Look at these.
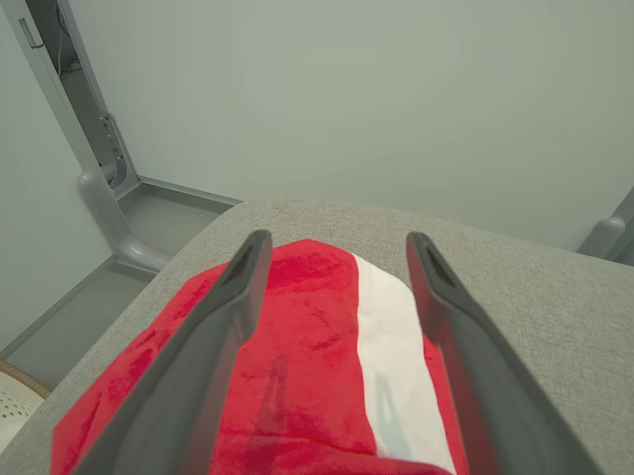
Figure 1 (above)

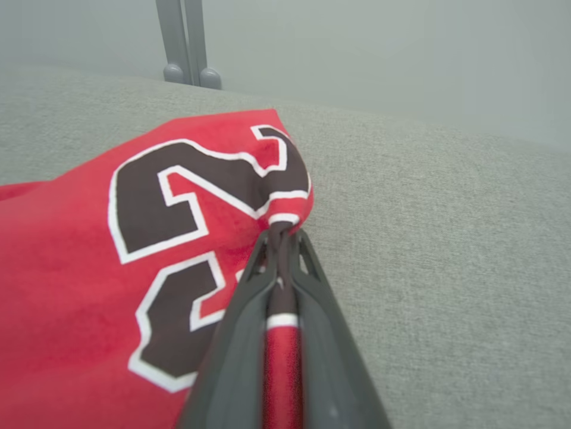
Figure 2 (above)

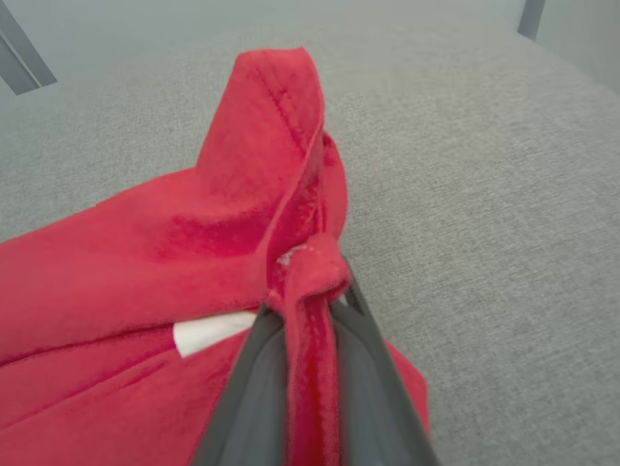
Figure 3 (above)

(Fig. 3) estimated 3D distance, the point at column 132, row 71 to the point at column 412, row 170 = 10.6 inches
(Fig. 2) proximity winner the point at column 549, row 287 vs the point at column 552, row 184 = the point at column 549, row 287
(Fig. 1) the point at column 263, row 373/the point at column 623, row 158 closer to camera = the point at column 263, row 373
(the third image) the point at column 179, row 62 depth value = 12.1 inches
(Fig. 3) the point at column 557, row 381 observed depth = 5.0 inches
